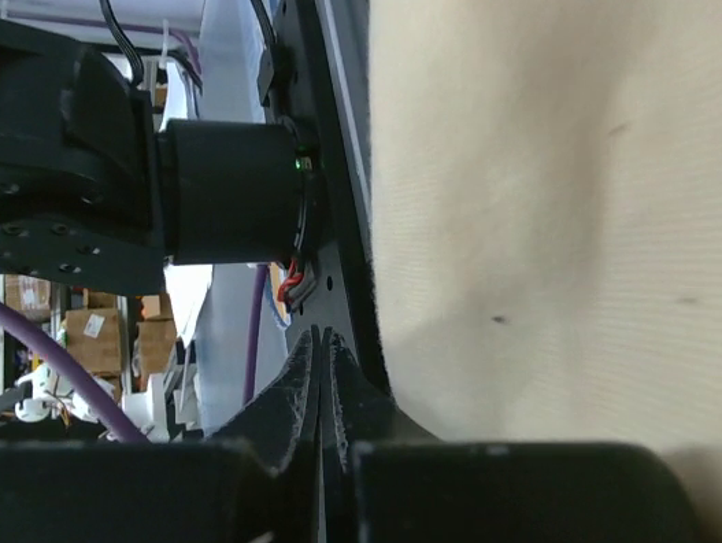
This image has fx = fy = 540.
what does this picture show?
it's a close-up from a robot gripper next to a cream fabric-like surface, with black robot hardware and a cluttered workspace on the left.
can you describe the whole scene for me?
a pale cream fabric-like surface with a few small dark specks fills the right side, and the dark tips of a gripper poke in from the bottom. on the left there's a chunky black piece of robotic hardware with cables around it, including purple ones. behind that is a cluttered room with cardboard boxes and some white equipment.
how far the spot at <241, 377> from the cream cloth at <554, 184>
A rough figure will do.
Going straight from the spot at <241, 377> to the cream cloth at <554, 184> covers 36 cm.
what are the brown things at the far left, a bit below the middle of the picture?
they look like cardboard boxes stacked on shelves.
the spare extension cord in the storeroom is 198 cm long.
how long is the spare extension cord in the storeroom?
the spare extension cord is 198 cm long.
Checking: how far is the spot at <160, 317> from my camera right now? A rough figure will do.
From the viewpoint of this photo, the spot at <160, 317> is 331 cm away.
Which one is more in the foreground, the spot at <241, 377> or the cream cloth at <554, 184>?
Between the cream cloth at <554, 184> and the spot at <241, 377>, the nearer to the camera turns out to be the cream cloth at <554, 184>.
